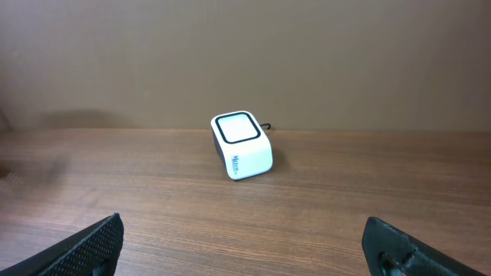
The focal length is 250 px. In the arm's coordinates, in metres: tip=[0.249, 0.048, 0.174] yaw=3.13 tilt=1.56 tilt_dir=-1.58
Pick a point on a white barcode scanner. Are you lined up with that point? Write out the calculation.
White barcode scanner: pixel (242, 145)
Spot straight below the gripper: below the image
Offset right in the image ≈ -0.015 m
Offset up in the image ≈ 0.325 m
Image right, in the arm's axes = (cos(yaw), sin(yaw)) = (cos(3.13), sin(3.13)) = (-1.000, 0.012)
Image up, in the arm's axes = (-sin(yaw), cos(yaw)) = (-0.012, -1.000)
Move = offset right × image right + offset up × image up = -0.015 × (-1.000, 0.012) + 0.325 × (-0.012, -1.000) = (0.011, -0.325) m
New position = tip + move = (0.249, 0.048) + (0.011, -0.325) = (0.260, -0.277) m
Length of the move = √(0.011² + (-0.325)²) = 0.325 m
Lined up (within 0.02 m)? 0.325 ≥ 0.02, so no
